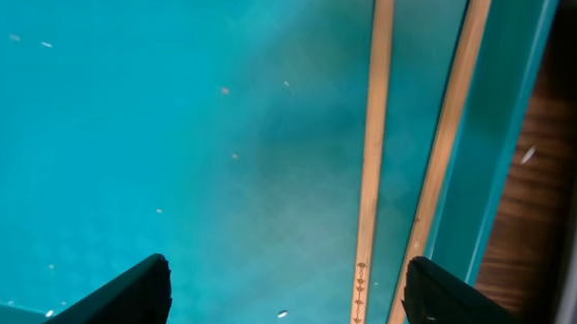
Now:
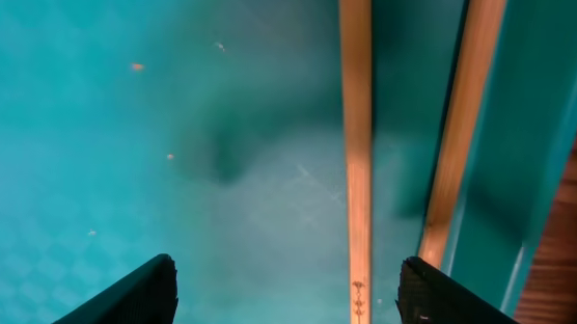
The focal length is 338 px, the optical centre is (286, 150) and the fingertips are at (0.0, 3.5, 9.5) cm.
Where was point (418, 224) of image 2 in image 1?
[409, 220]
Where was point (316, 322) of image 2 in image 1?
[324, 300]
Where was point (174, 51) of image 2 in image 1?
[252, 83]
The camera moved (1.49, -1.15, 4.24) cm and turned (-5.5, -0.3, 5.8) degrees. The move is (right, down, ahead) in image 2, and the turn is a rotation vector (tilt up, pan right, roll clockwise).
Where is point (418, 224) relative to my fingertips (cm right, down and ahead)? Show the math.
Same point in image 1: (409, 220)
Lens distortion: small
Without the rotation = (409, 220) rotated by (5.5, 0.3, -5.8) degrees = (414, 174)
Shift in y = 174 - 224 = -50 px
Pixels from centre = 174 - 150 = 24 px
Depth = (focal length * move down - pixels from centre * move ahead) / shift = (338 * (-1.15) - 24 * 4.24) / (-50) = (-388.7 - 101.76) / (-50) = -490.46 / (-50) = 9.8 cm
Right of the camera = (x - centre x) * depth / focal length = (418 - 286) * 9.8 / 338 = 3.8 cm
Down from the camera = (y - centre y) * depth / focal length = (224 - 150) * 9.8 / 338 = 2.1 cm
From the fingertips = (right, down, depth) - fingertips = (3.8, 2.1, 9.8) - (0.0, 3.5, 9.5) = (3.8, -1.4, 0.3) cm
Would closing now pinch that exact spot? maybe
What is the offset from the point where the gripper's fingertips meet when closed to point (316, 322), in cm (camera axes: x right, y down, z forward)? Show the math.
Same point in image 1: (324, 300)
Lens distortion: small
Without the rotation = (324, 300) rotated by (5.5, 0.3, -5.8) degrees = (337, 258)
Shift in y = 258 - 322 = -64 px
Pixels from centre = 258 - 150 = 108 px
Depth = (focal length * move down - pixels from centre * move ahead) / shift = (338 * (-1.15) - 108 * 4.24) / (-64) = (-388.7 - 457.92) / (-64) = -846.62 / (-64) = 13.2 cm
Right of the camera = (x - centre x) * depth / focal length = (316 - 286) * 13.2 / 338 = 1.2 cm
Down from the camera = (y - centre y) * depth / focal length = (322 - 150) * 13.2 / 338 = 6.7 cm
From the fingertips = (right, down, depth) - fingertips = (1.2, 6.7, 13.2) - (0.0, 3.5, 9.5) = (1.2, 3.2, 3.7) cm
Would closing now pinch that exact spot? no
